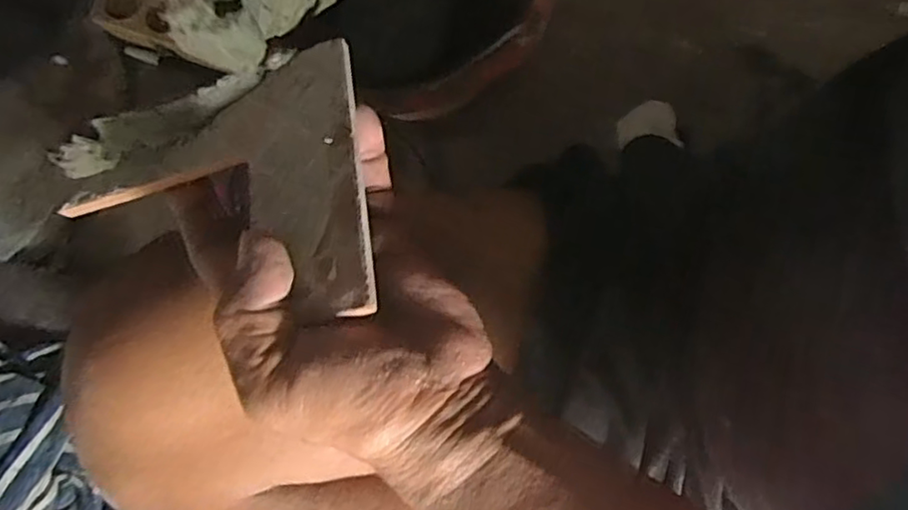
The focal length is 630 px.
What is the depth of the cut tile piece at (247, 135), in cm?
28.7
